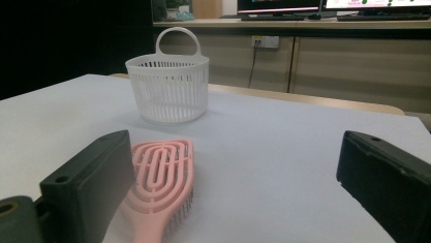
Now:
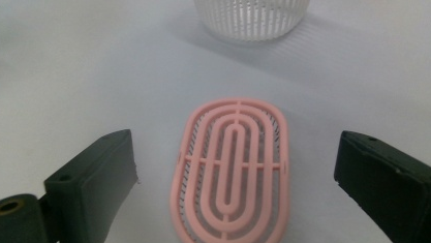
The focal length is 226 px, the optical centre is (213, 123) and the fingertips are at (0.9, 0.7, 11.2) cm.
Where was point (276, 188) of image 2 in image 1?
[186, 171]
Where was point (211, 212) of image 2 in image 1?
[144, 189]
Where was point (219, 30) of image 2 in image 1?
[153, 117]
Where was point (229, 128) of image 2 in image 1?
[157, 150]
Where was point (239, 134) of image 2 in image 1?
[163, 152]
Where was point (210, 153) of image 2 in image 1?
[143, 161]
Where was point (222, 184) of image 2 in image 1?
[151, 174]
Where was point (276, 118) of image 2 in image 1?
[187, 142]
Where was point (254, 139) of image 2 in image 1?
[173, 152]
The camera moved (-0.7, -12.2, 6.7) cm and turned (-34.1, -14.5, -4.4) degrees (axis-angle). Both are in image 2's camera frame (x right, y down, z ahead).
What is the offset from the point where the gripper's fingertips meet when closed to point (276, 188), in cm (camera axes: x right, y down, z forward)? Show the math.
In image 1: (186, 171)
Lens distortion: small
Corrected for the turn = (186, 171) rotated by (34.1, 14.5, 4.4) degrees = (247, 30)
Shift in y = 30 - 188 = -158 px
Pixels from centre = 30 - 123 = -93 px
Depth = (focal length × move down - pixels from centre × move ahead) / shift = (226 × (-12.2) - (-93) × 6.7) / (-158) = (-2757.2 - (-623.1)) / (-158) = -2134.1 / (-158) = 13.5 cm
Right of the camera = (x - centre x) × depth / focal length = (276 - 213) × 13.5 / 226 = 3.8 cm
Down from the camera = (y - centre y) × depth / focal length = (188 - 123) × 13.5 / 226 = 3.9 cm
From the fingertips = (right, down, depth) - fingertips = (3.8, 3.9, 13.5) - (0.9, 0.7, 11.2) = (2.9, 3.2, 2.3) cm
If I closed now, would that point be between the fingertips? no
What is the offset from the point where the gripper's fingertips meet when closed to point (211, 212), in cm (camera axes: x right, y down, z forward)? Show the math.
In image 1: (144, 189)
Lens distortion: small
Corrected for the turn = (144, 189) rotated by (34.1, 14.5, 4.4) degrees = (205, 47)
Shift in y = 47 - 212 = -165 px
Pixels from centre = 47 - 123 = -76 px
Depth = (focal length × move down - pixels from centre × move ahead) / shift = (226 × (-12.2) - (-76) × 6.7) / (-165) = (-2757.2 - (-509.2)) / (-165) = -2248 / (-165) = 13.6 cm
Right of the camera = (x - centre x) × depth / focal length = (211 - 213) × 13.6 / 226 = -0.1 cm
Down from the camera = (y - centre y) × depth / focal length = (212 - 123) × 13.6 / 226 = 5.4 cm
From the fingertips = (right, down, depth) - fingertips = (-0.1, 5.4, 13.6) - (0.9, 0.7, 11.2) = (-1.0, 4.7, 2.4) cm
If I closed now, would that point be between the fingertips? no
